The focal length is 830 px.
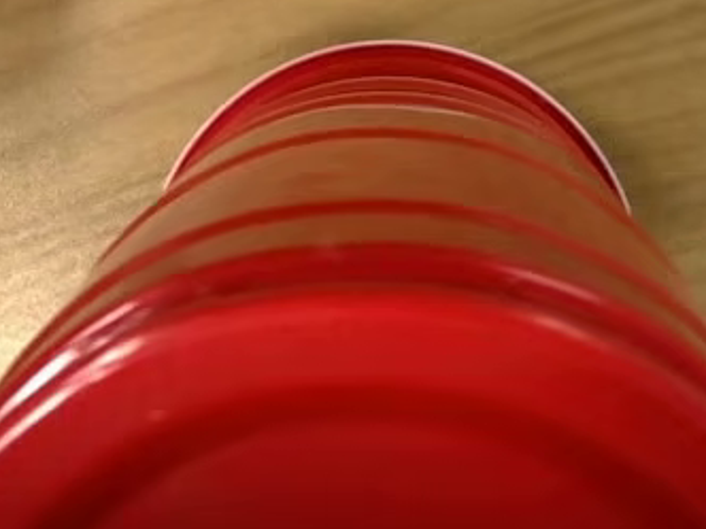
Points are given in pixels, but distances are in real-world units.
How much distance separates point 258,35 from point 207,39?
11 mm

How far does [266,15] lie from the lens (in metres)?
0.173

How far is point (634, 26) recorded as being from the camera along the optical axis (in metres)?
0.168

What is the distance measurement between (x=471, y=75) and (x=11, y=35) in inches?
3.93

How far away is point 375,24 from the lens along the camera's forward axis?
171mm

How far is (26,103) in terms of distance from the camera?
0.589ft

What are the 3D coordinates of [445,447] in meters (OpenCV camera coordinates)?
(0.007, 0.013, 0.060)

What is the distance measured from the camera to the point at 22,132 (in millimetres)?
181

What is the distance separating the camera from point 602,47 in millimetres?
169

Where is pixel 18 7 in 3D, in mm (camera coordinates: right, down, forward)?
(-73, -56, 176)

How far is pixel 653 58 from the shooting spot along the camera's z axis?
0.554 feet

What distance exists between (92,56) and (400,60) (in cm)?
6.7

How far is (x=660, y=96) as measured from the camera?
170 mm

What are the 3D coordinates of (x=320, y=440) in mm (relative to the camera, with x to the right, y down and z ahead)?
(-2, 12, 60)

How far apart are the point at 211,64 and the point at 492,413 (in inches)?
5.31

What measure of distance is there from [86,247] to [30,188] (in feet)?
0.059

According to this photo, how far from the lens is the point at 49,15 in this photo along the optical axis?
0.176 meters
